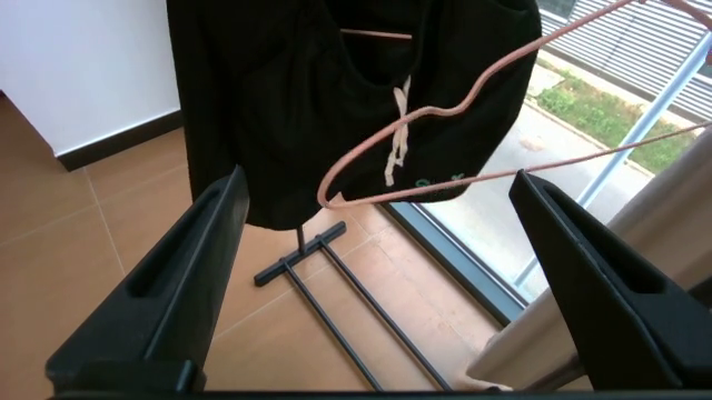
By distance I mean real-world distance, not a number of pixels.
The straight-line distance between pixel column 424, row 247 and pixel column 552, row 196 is 1.30 metres.
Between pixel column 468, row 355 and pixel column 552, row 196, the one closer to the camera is pixel column 552, row 196.
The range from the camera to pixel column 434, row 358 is 1.17 metres.
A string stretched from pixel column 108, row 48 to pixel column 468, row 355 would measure 1.76 metres.
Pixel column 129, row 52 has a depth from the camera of 1.45 metres.
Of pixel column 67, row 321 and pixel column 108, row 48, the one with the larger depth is pixel column 108, row 48.
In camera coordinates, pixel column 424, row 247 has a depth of 1.41 metres.
